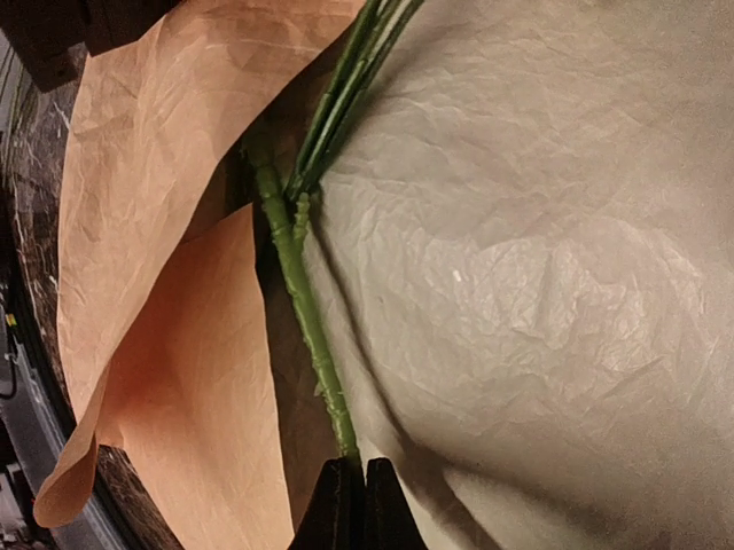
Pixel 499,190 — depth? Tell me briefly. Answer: The depth of pixel 499,190 is 3.1 inches.
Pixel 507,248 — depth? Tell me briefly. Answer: The depth of pixel 507,248 is 3.1 inches.
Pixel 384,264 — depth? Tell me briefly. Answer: The depth of pixel 384,264 is 3.6 inches.
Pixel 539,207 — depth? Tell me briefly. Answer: The depth of pixel 539,207 is 3.0 inches.
